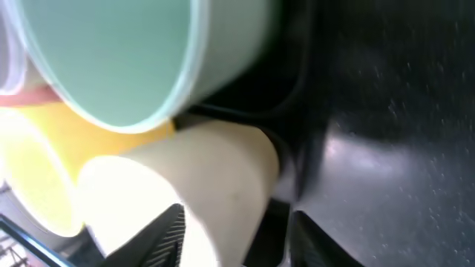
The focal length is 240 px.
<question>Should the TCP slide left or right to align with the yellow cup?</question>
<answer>Left.</answer>
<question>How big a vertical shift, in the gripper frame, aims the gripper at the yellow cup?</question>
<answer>Up 2.7 centimeters.</answer>
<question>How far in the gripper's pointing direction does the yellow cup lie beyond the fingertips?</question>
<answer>1.7 centimeters.</answer>
